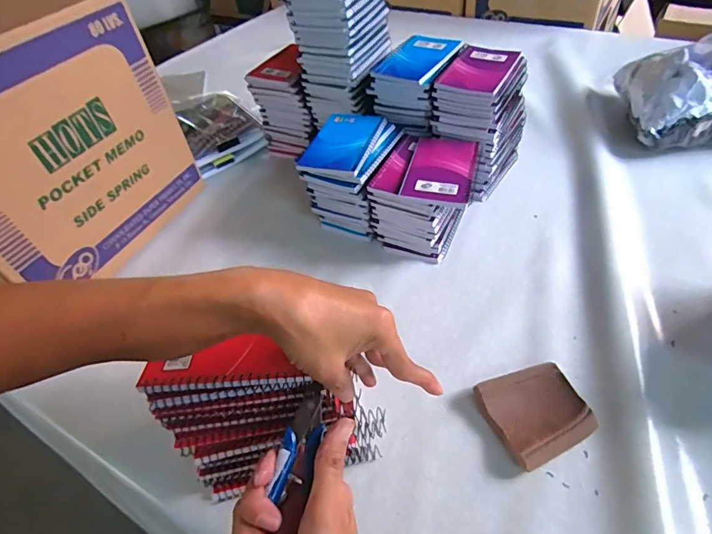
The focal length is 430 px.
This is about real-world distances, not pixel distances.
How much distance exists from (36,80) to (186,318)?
16.21 inches

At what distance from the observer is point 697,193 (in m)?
0.623

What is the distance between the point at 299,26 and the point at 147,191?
1.040 ft

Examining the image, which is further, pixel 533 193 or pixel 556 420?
pixel 533 193

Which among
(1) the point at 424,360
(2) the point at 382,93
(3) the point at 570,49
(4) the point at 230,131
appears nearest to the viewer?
(1) the point at 424,360

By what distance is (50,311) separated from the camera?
0.216 meters

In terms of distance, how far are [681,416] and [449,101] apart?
44.8cm

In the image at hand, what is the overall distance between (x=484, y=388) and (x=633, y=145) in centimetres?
55.4

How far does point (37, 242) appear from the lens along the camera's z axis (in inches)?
20.63

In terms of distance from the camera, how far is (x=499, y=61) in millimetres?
601

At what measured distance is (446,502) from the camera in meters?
0.377

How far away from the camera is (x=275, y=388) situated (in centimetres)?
32.4

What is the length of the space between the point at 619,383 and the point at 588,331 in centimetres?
6.8

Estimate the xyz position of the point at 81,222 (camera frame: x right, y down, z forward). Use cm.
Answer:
(-34.0, -5.5, 56.2)

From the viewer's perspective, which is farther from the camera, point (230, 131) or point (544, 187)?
point (230, 131)

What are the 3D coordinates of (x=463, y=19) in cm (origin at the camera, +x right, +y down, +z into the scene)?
(30.7, -69.9, 120.1)

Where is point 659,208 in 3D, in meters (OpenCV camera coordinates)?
(0.447, -0.086, 0.606)

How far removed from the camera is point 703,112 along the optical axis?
2.065 ft

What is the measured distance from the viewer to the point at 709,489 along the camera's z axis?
35.5 cm

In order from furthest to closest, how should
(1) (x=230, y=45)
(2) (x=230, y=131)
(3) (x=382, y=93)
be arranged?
1. (1) (x=230, y=45)
2. (2) (x=230, y=131)
3. (3) (x=382, y=93)

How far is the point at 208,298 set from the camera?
0.780 ft

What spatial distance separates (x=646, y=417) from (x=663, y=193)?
1.282ft
